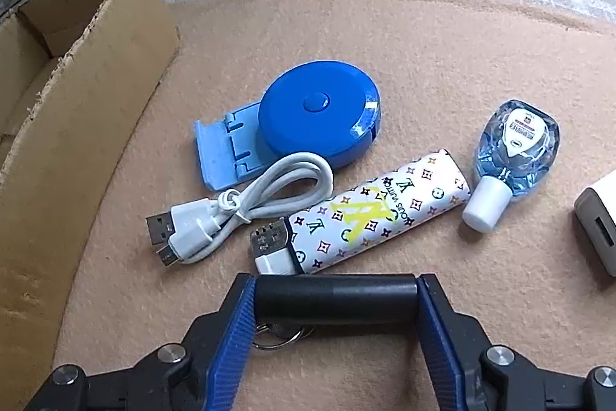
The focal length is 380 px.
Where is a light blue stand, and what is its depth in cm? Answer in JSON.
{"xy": [224, 153], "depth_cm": 16.2}
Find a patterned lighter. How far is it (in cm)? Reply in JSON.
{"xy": [375, 216], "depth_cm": 13.0}
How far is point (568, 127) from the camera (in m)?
0.14
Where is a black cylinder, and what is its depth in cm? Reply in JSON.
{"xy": [336, 293], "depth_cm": 11.3}
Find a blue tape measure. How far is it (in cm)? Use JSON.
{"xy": [318, 116], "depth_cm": 14.4}
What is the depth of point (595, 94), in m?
0.15
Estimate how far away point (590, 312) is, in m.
0.11
